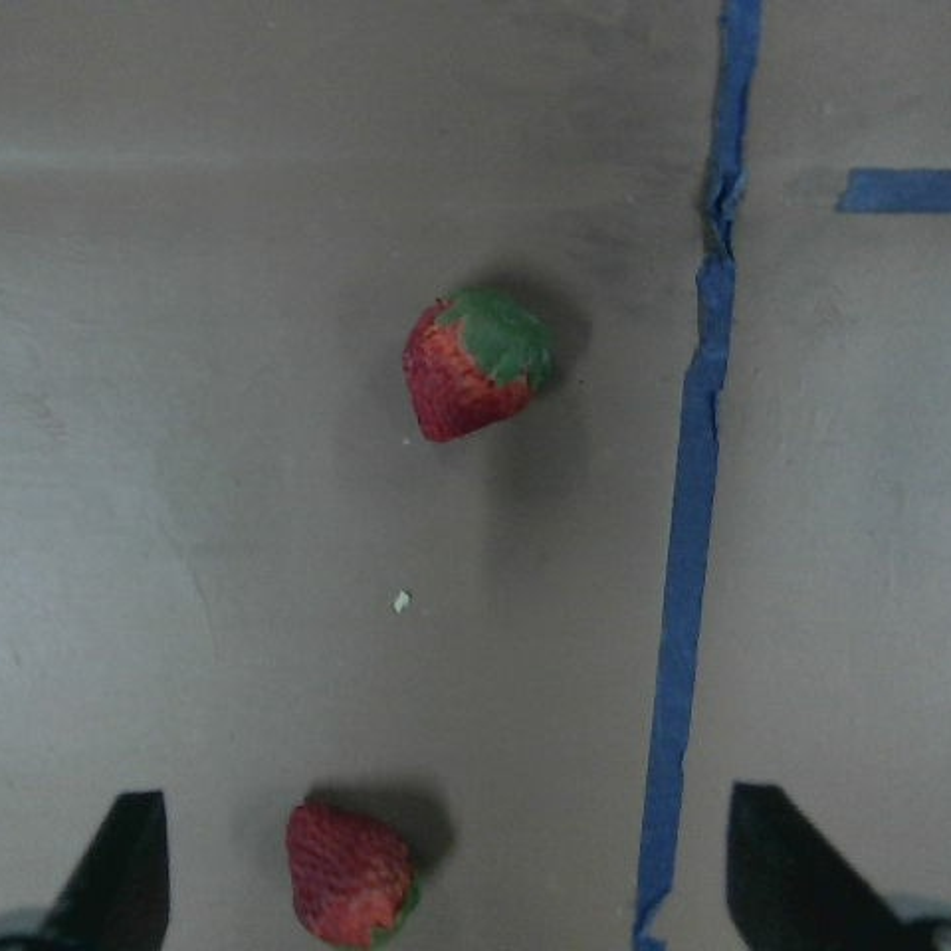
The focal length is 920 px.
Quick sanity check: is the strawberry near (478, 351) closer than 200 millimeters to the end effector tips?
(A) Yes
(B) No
A
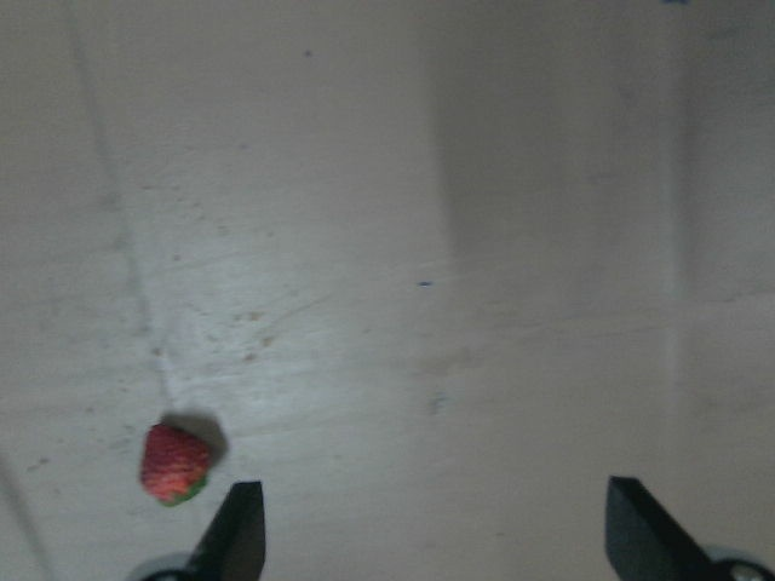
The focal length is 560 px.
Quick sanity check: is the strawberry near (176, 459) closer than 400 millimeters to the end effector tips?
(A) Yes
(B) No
A
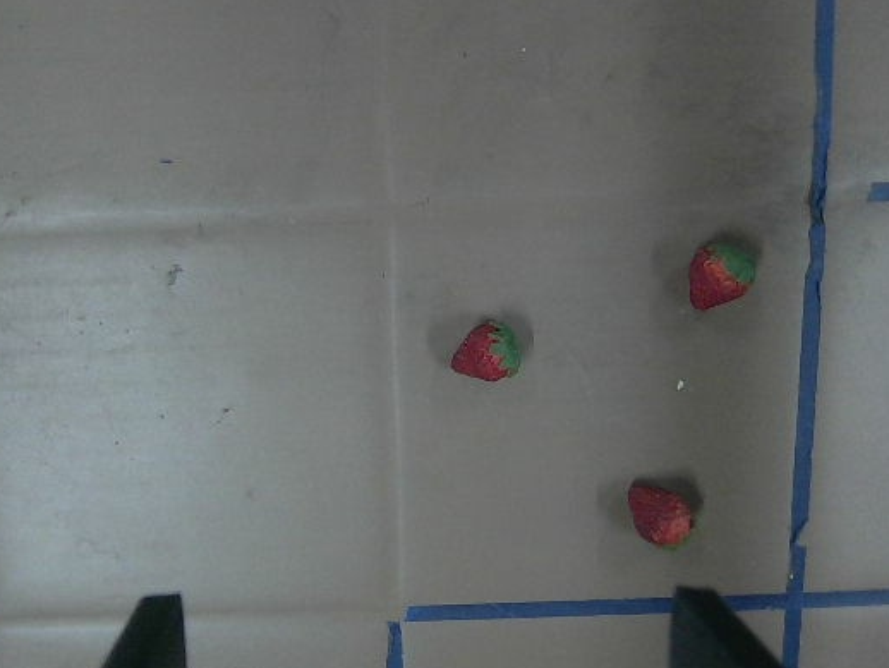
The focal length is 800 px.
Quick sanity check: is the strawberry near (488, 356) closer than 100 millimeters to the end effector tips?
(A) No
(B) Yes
A
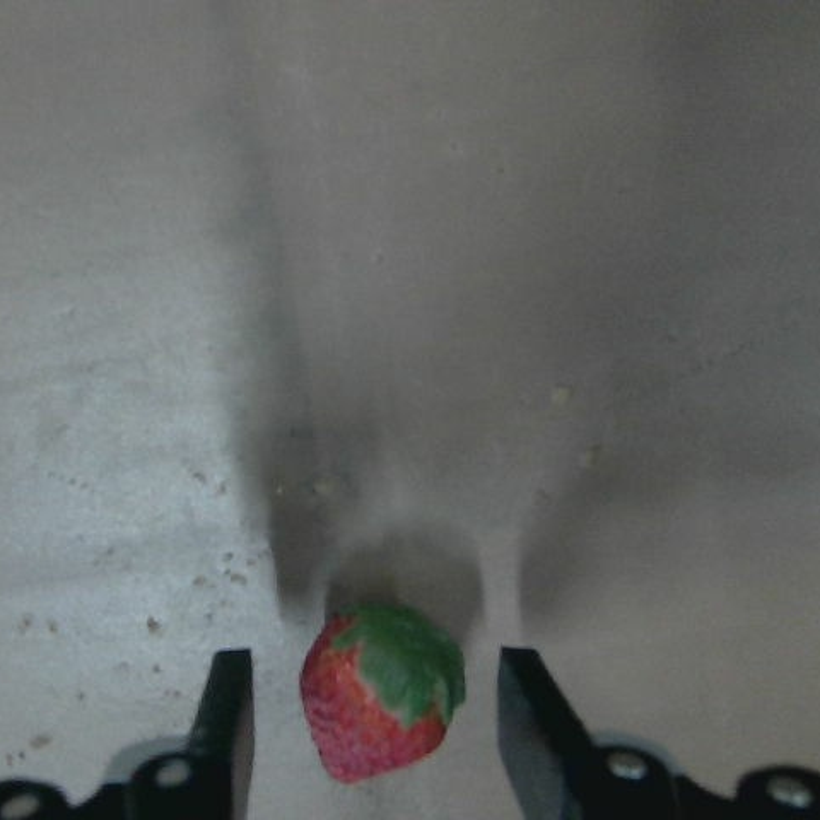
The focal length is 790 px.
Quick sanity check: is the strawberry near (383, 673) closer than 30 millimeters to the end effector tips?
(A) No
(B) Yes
B
